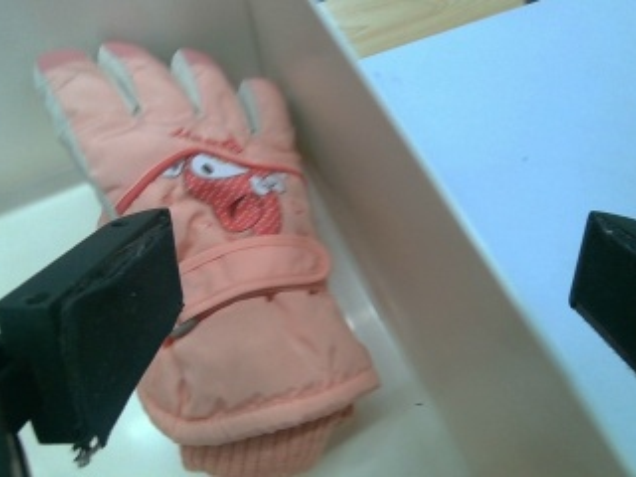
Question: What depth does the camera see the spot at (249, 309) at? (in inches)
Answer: 6.4

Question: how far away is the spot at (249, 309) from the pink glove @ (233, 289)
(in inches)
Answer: 0.4

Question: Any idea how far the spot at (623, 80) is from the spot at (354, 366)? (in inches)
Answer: 12.5

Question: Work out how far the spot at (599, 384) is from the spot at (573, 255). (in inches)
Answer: 3.0

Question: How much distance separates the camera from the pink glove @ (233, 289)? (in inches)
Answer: 6.4

